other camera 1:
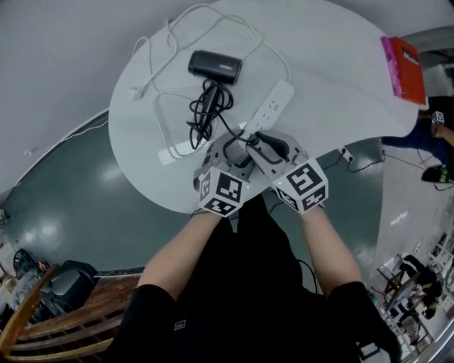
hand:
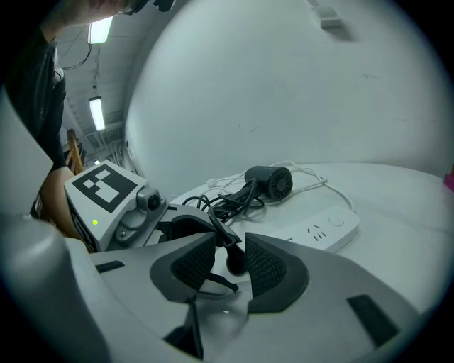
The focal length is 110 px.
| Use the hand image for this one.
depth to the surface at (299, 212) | 18.3 cm |
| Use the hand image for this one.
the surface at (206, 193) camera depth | 39.2 cm |
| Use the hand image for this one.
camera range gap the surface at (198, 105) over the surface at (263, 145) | 9.1 cm |
